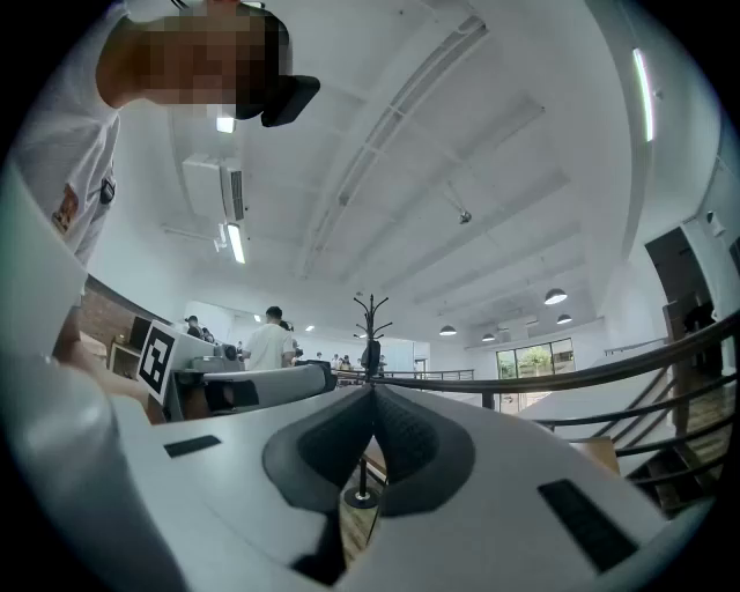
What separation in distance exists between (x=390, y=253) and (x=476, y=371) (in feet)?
20.274

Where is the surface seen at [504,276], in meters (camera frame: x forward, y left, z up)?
(4.810, -4.341, 0.677)

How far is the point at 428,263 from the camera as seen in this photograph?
4.693m

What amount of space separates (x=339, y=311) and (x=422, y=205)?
4.228 metres

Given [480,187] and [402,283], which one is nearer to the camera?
[480,187]

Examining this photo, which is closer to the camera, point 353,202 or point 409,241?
point 353,202

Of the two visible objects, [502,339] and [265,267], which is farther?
[502,339]

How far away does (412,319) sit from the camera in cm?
675.9

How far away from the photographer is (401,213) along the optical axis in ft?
11.080

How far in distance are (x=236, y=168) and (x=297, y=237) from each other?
2.343m

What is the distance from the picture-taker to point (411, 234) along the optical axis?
393.2cm

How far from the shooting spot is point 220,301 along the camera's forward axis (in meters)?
4.478

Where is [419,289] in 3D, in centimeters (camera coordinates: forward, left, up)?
(621.9, -177.2, 29.7)

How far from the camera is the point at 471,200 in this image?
2906mm

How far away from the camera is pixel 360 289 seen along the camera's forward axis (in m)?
6.320

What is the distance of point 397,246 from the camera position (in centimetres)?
439.0

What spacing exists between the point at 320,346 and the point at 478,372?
6547 mm
